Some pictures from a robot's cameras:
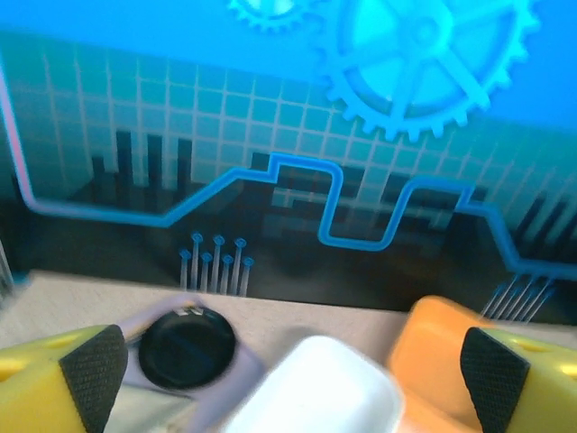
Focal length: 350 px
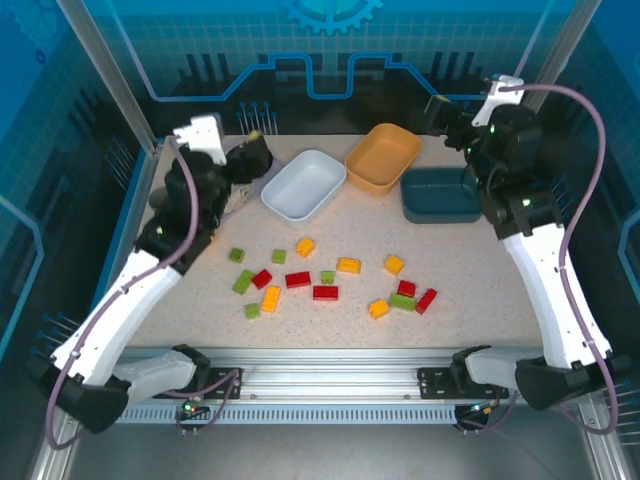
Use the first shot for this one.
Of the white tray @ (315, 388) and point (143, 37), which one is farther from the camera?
white tray @ (315, 388)
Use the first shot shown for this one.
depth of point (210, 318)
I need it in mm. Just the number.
580
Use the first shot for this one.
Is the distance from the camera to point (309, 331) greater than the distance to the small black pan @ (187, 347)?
Yes
